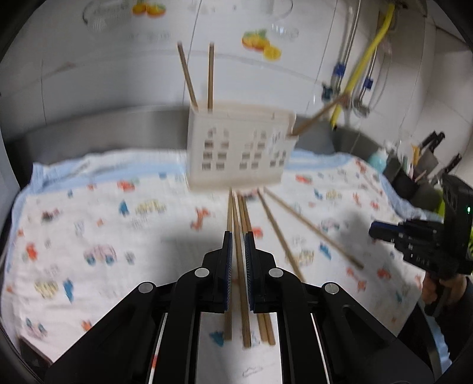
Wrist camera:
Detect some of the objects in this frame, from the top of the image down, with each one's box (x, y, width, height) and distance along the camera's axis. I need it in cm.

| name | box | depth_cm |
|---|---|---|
| wooden chopstick | [288, 94, 61, 42] | 21.5 |
| white plastic basket | [187, 102, 111, 88] | 26.6 |
| clear plastic bottle | [368, 148, 20, 25] | 47.2 |
| wooden chopstick | [264, 187, 100, 82] | 32.1 |
| wooden chopstick | [223, 188, 10, 153] | 15.2 |
| wooden chopstick | [257, 189, 49, 94] | 23.4 |
| wooden chopstick | [231, 194, 20, 154] | 15.5 |
| wooden chopstick | [237, 194, 31, 148] | 15.3 |
| wooden chopstick | [242, 197, 34, 149] | 16.2 |

